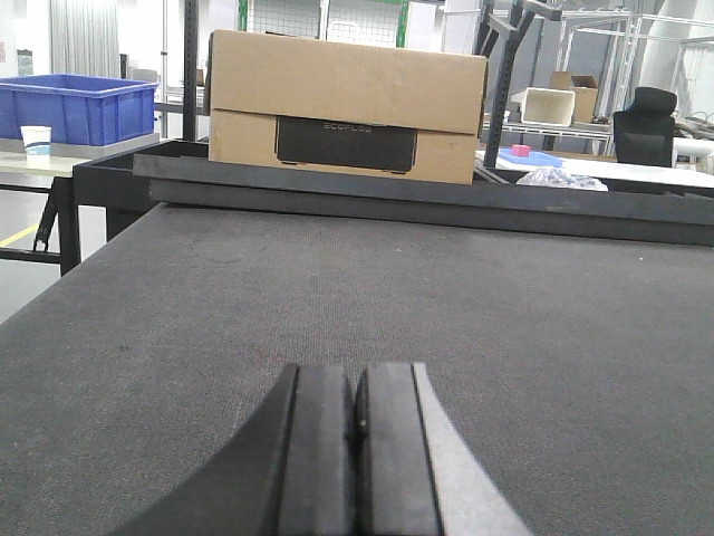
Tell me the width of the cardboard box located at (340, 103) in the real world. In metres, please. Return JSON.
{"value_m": 0.21}
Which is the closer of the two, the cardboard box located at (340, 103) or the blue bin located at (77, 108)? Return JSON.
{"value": "cardboard box"}
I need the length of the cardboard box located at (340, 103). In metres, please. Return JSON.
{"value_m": 0.46}
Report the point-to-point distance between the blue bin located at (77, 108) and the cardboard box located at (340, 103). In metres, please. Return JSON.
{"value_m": 0.84}
